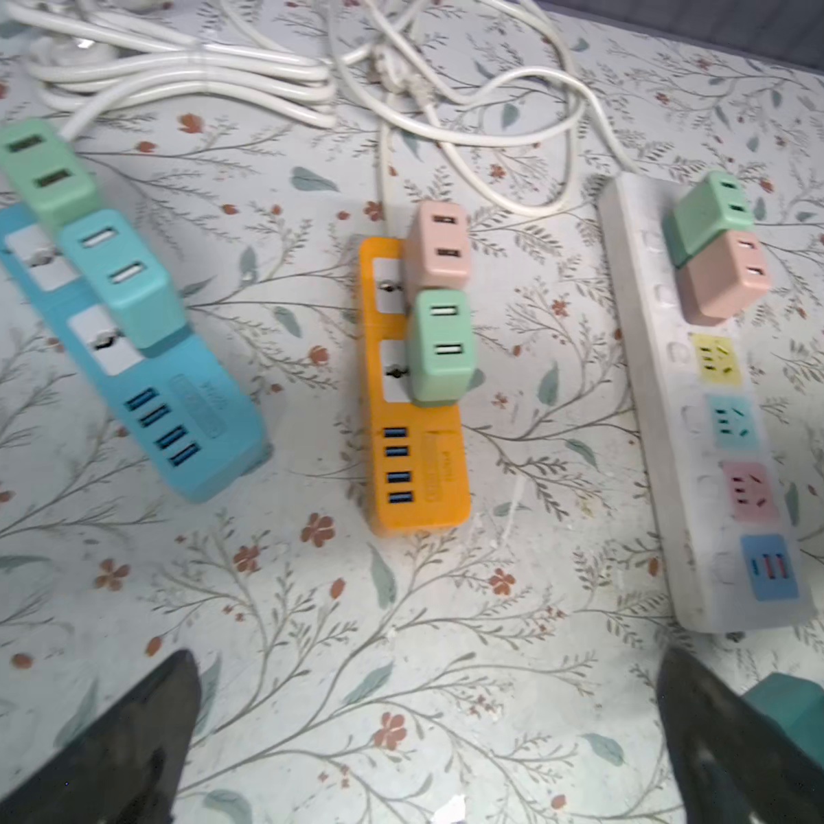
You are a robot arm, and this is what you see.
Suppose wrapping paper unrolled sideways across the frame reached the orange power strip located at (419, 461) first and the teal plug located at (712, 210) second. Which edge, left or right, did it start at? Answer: Left.
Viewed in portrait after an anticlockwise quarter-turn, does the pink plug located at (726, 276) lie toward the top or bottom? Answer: Top.
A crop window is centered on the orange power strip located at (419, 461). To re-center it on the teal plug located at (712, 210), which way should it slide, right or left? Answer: Right.
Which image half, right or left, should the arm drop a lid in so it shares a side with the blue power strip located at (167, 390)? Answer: Left.
